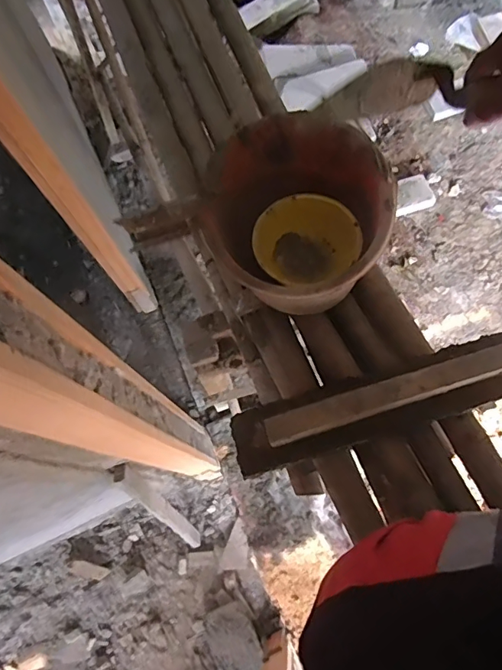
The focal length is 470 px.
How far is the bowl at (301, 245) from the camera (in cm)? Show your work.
Opposite edges: (251, 241), (363, 241)
Physical size: about 16.3 cm
Apparent size = 363 - 251 = 112 px
Distance = focal length * physical size / apparent size = 470 * 16.3 / 112 = 68.4 cm
